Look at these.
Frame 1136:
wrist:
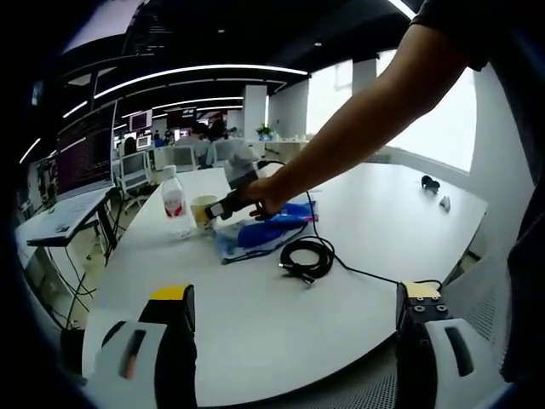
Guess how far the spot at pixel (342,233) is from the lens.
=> 45.3 cm.
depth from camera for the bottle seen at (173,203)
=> 34.3 cm.
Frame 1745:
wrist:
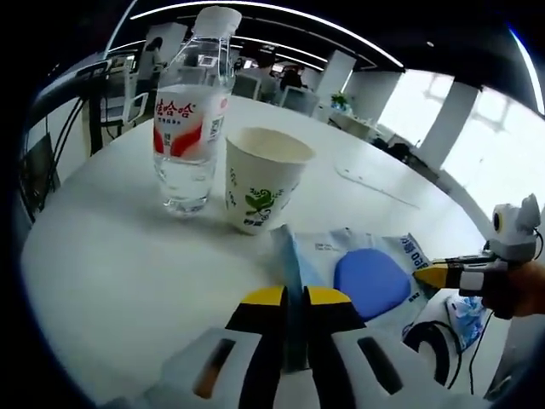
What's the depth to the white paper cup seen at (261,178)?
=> 12.1 cm.
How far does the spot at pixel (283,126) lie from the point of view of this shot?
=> 49.8 cm.
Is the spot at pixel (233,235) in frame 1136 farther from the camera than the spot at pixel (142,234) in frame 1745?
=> Yes.
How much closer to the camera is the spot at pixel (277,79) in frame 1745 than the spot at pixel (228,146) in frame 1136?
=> 53.4 cm.
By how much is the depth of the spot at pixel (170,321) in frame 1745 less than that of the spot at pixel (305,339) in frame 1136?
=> 11.6 cm.
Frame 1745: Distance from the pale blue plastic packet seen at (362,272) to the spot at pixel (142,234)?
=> 20.2 cm.
